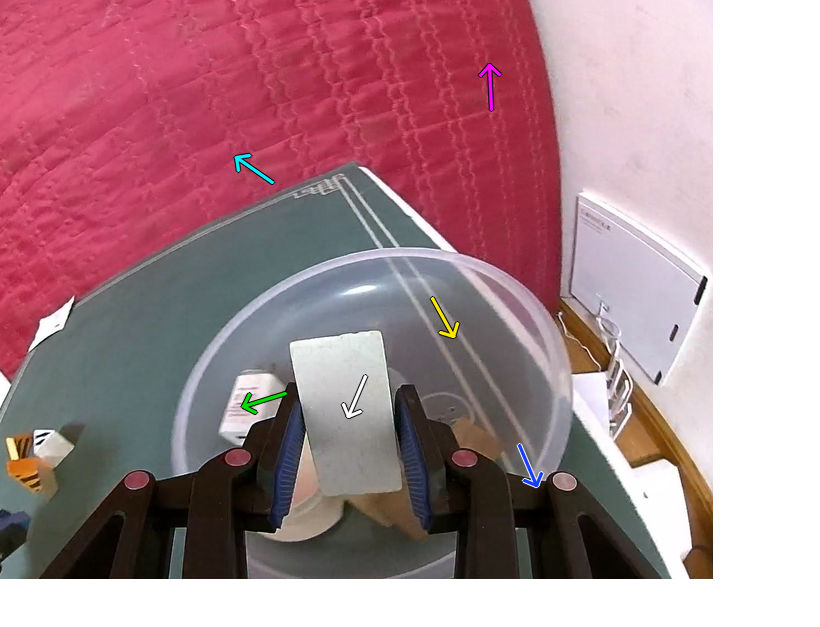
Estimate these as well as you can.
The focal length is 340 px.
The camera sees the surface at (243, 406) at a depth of 19.0 cm.
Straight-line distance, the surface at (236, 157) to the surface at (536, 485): 61.7 cm.
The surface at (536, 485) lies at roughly 6.7 cm from the camera.
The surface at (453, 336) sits 21.5 cm from the camera.
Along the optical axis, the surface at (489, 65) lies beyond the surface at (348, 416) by 43.7 cm.
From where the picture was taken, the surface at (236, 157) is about 55.0 cm away.
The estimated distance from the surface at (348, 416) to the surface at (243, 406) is 11.2 cm.
